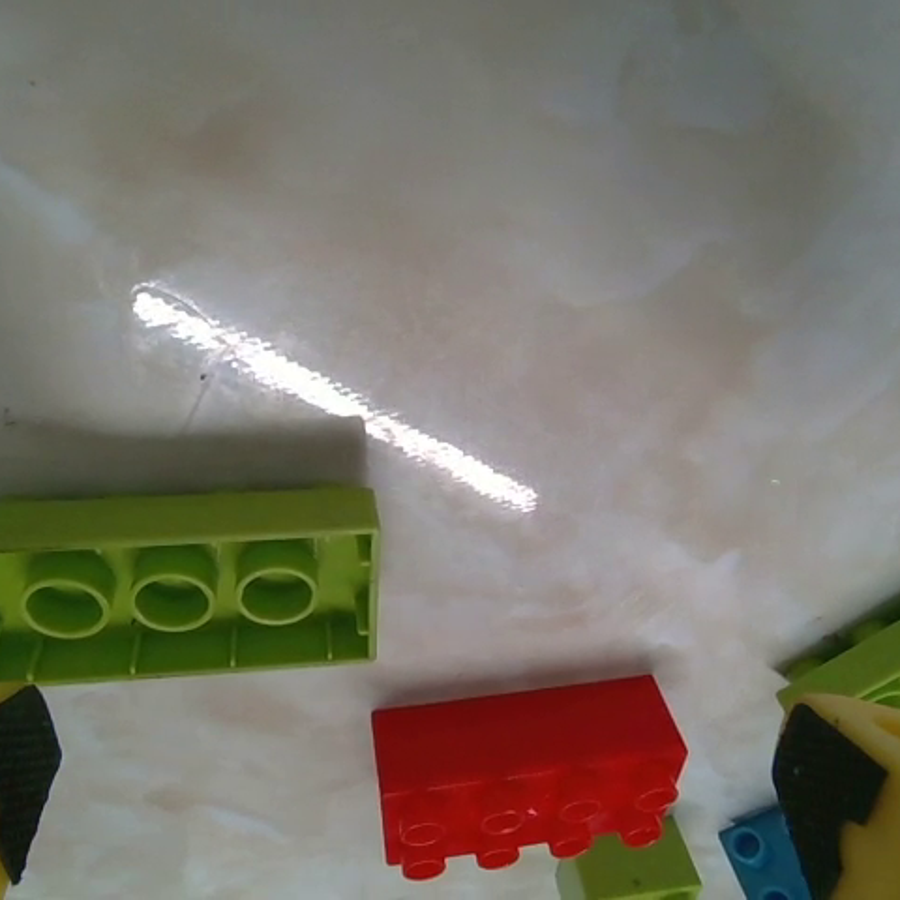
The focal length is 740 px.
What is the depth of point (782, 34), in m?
0.087
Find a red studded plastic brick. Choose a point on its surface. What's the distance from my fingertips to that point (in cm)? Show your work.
Where the fingertips would meet: pixel (412, 725), depth ~ 9.4 cm
Red studded plastic brick: pixel (482, 777), depth ~ 14.7 cm
Ahead = object depth - fingertip depth = 14.7 - 9.4 = 5.3 cm
Right of the fingertips ~ 1.5 cm
Down from the fingertips ~ 3.0 cm
Total distance = sqrt(ahead**2 + right**2 + down**2) = sqrt(5.3**2 + 1.5**2 + 3.0**2) = 6.3 cm
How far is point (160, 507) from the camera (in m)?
0.109
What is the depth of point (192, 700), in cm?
14.9
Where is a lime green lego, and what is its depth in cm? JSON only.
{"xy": [111, 589], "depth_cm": 11.4}
